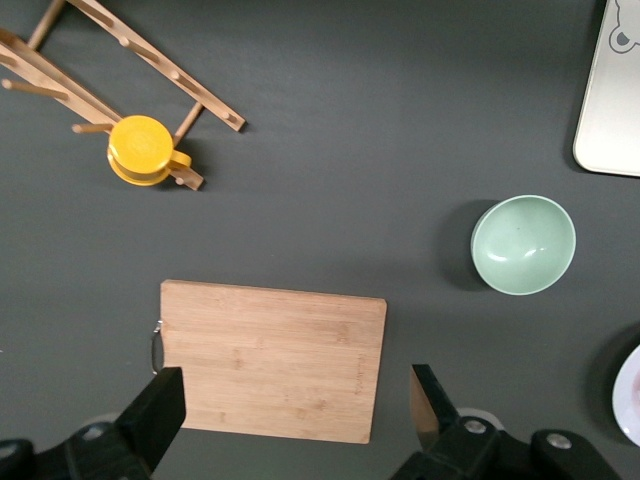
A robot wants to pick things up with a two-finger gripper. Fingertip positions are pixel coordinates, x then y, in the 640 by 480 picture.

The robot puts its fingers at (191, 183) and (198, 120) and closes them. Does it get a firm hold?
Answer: No

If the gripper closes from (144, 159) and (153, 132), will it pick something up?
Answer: No

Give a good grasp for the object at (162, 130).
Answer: [[122, 112], [152, 186]]

